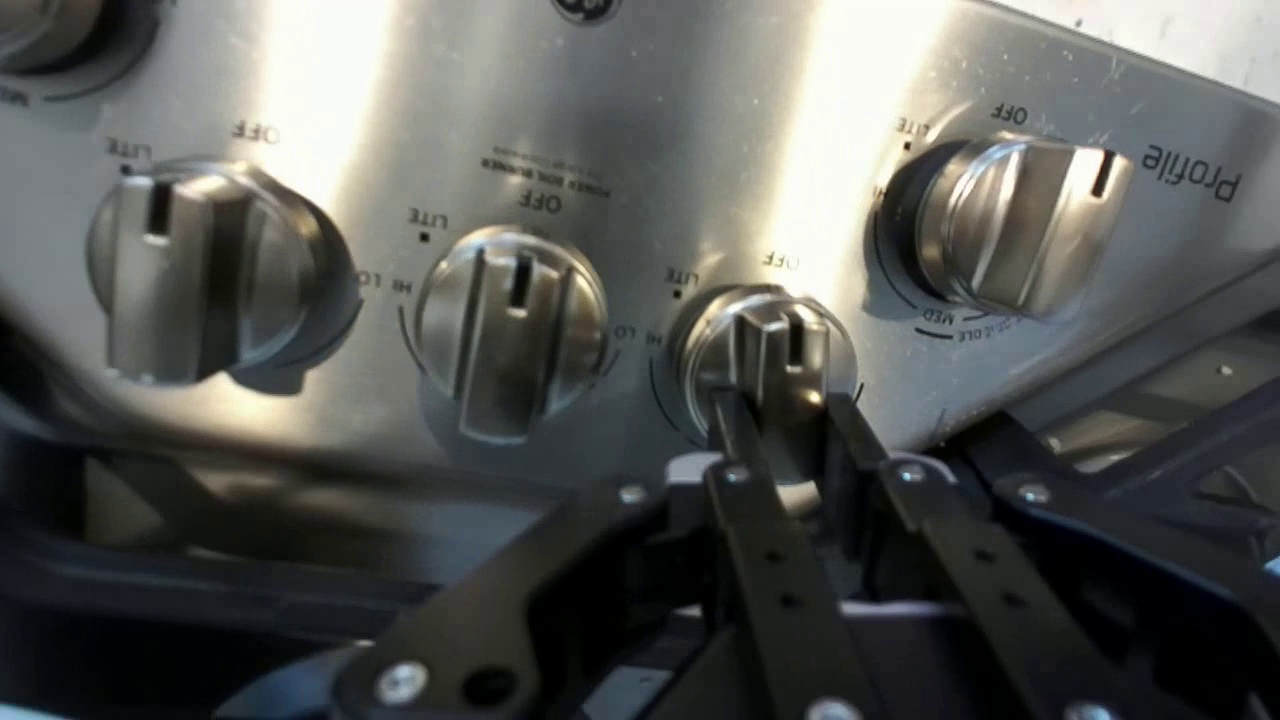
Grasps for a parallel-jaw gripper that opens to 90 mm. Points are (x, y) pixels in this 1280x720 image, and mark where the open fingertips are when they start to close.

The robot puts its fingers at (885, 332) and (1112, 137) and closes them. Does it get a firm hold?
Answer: Yes

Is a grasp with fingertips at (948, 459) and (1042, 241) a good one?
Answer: No

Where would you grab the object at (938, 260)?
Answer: [[931, 338], [1025, 89]]

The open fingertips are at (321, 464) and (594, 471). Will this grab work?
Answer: No

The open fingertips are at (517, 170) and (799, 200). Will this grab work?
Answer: No

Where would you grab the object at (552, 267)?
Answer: [[367, 302], [654, 317]]

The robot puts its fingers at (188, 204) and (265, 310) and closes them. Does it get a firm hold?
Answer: No

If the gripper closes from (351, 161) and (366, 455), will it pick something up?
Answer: No

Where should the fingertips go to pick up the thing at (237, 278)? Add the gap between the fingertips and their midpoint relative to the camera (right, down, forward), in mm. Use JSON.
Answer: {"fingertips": [[125, 118], [317, 380]], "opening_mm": 63, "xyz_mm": [-88, -22, 155]}

